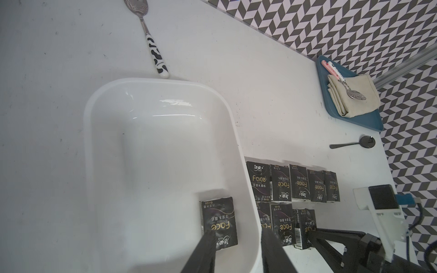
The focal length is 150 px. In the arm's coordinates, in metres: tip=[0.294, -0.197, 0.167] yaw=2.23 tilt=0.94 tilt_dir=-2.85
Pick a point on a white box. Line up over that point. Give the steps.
White box: at (165, 146)
Spot straight below the gripper: (180, 216)
Error right in the picture ≈ -0.032 m
Error up in the picture ≈ 0.092 m
Picture right, in the arm's axes = (cos(yaw), sin(yaw)) = (cos(2.23), sin(2.23)) = (-0.612, 0.790)
Picture up, in the arm's axes = (-sin(yaw), cos(yaw)) = (-0.790, -0.612)
Move = error right × picture right + error up × picture up = -0.032 × (-0.612, 0.790) + 0.092 × (-0.790, -0.612) = (-0.053, -0.082) m
Target = tip + move = (0.294, -0.197) + (-0.053, -0.082) = (0.241, -0.279) m
Distance to move = √((-0.053)² + (-0.082)²) = 0.098 m
Lined up before moving (within 0.02 m)? 0.098 ≥ 0.02, so no
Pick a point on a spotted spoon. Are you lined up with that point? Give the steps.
Spotted spoon: at (151, 40)
Spot straight below the gripper: (180, 216)
Error right in the picture ≈ -0.083 m
Error up in the picture ≈ 0.274 m
Picture right, in the arm's axes = (cos(yaw), sin(yaw)) = (cos(2.23), sin(2.23)) = (-0.612, 0.790)
Picture up, in the arm's axes = (-sin(yaw), cos(yaw)) = (-0.790, -0.612)
Move = error right × picture right + error up × picture up = -0.083 × (-0.612, 0.790) + 0.274 × (-0.790, -0.612) = (-0.166, -0.233) m
Target = tip + move = (0.294, -0.197) + (-0.166, -0.233) = (0.128, -0.430) m
Distance to move = √((-0.166)² + (-0.233)²) = 0.286 m
Lined up (within 0.02 m)? 0.286 ≥ 0.02, so no
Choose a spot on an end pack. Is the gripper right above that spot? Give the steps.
End pack: at (304, 224)
Spot straight below the gripper: (180, 216)
Error right in the picture ≈ 0.221 m
Error up in the picture ≈ -0.018 m
Picture right, in the arm's axes = (cos(yaw), sin(yaw)) = (cos(2.23), sin(2.23)) = (-0.612, 0.790)
Picture up, in the arm's axes = (-sin(yaw), cos(yaw)) = (-0.790, -0.612)
Move = error right × picture right + error up × picture up = 0.221 × (-0.612, 0.790) + (-0.018) × (-0.790, -0.612) = (-0.121, 0.186) m
Target = tip + move = (0.294, -0.197) + (-0.121, 0.186) = (0.173, -0.011) m
Distance to move = √((-0.121)² + 0.186²) = 0.222 m
Lined up (within 0.02 m)? 0.222 ≥ 0.02, so no
